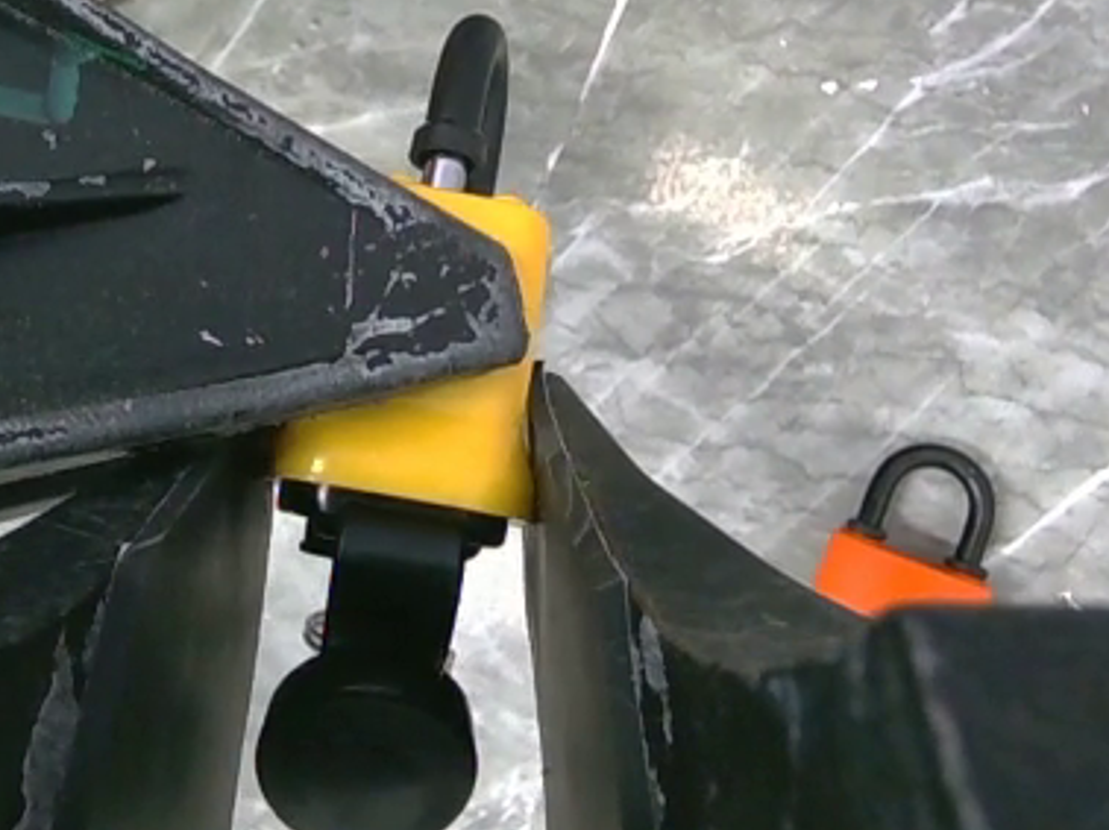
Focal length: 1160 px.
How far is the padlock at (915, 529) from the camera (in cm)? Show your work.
True size ~ 3.8 cm
Opposite edges: (843, 529), (993, 529)
Size in pixels = 993 - 843 = 150 px
Depth = focal length * true size / size in pixels = 1160 * 3.8 / 150 = 29.4 cm
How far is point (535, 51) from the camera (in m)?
0.37
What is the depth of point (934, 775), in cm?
3.2
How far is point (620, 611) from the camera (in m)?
0.07
